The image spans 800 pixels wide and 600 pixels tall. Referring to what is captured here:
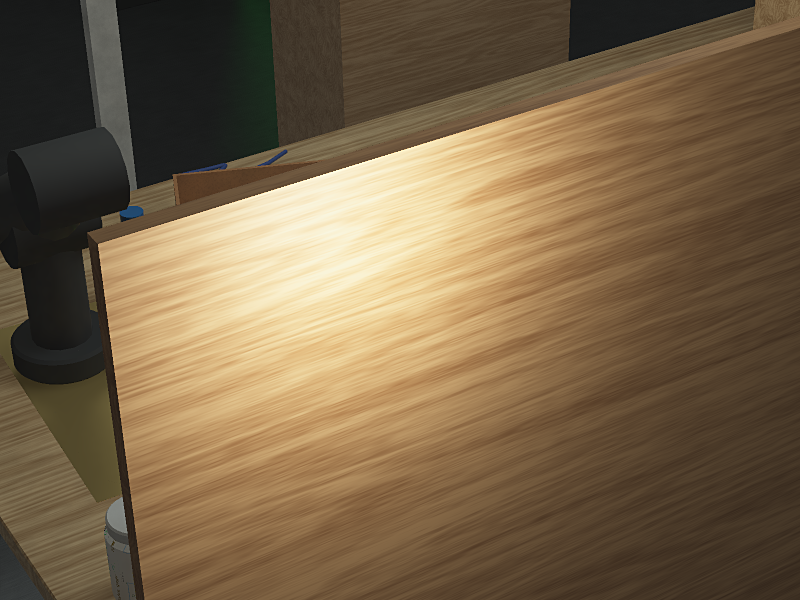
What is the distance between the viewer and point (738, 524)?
1.87m

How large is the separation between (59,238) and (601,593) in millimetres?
743

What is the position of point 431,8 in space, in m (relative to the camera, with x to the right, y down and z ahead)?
(0.062, -0.569, 3.402)

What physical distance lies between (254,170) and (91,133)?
0.52m

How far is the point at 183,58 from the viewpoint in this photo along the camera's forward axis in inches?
186.04

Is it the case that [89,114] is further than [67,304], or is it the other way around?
[89,114]

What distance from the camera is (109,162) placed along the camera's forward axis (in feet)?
6.23

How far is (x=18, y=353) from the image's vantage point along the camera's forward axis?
211.2 cm

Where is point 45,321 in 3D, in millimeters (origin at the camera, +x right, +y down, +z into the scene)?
(-426, 26, 2092)

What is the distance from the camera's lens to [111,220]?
2.45 m

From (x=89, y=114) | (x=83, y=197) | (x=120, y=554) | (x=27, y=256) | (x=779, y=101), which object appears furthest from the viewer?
(x=89, y=114)

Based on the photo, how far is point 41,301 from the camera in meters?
2.08

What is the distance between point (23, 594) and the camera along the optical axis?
2920 mm

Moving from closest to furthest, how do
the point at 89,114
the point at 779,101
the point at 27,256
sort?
the point at 779,101 < the point at 27,256 < the point at 89,114

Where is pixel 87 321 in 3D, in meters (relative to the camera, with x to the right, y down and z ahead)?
(-0.381, 0.026, 2.123)

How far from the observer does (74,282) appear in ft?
6.82

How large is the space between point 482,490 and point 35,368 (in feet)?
2.34

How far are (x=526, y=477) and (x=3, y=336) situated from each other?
84.6cm

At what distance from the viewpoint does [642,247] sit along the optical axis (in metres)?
1.58

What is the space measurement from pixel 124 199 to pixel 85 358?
26.7cm

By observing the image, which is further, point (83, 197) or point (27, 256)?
point (27, 256)

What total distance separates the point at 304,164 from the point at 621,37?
2.53 metres
